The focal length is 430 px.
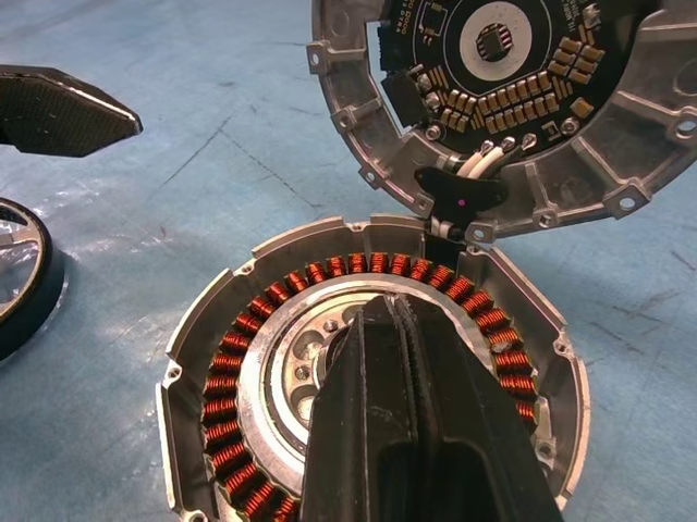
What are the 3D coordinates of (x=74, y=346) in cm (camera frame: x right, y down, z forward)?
(-9.6, 2.9, 15.3)

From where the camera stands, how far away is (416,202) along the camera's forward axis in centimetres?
12.4

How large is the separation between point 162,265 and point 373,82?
0.368 feet

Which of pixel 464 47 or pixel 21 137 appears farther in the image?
pixel 21 137

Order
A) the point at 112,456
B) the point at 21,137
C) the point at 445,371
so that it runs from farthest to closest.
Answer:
the point at 21,137 → the point at 112,456 → the point at 445,371

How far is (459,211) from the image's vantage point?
0.389ft

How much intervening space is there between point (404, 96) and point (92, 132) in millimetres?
104

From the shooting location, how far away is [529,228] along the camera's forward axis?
11.1 centimetres

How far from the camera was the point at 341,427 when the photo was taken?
61mm

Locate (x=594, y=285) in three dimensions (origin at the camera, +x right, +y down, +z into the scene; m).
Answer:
(0.086, 0.007, 0.147)

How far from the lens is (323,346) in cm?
11.0

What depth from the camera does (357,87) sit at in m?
0.12

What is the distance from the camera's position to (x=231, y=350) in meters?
0.12

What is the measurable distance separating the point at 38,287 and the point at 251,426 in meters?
0.11

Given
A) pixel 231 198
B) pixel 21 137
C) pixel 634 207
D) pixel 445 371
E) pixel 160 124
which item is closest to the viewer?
pixel 445 371

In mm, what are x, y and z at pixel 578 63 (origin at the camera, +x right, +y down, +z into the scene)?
(50, -43, 91)

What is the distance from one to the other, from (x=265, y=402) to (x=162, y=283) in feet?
0.29

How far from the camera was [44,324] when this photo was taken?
161mm

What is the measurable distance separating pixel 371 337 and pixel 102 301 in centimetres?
13.1

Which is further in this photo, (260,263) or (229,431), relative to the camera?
(260,263)

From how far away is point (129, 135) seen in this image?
14.2 cm

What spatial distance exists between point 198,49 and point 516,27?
0.29m

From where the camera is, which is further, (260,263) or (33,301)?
(33,301)
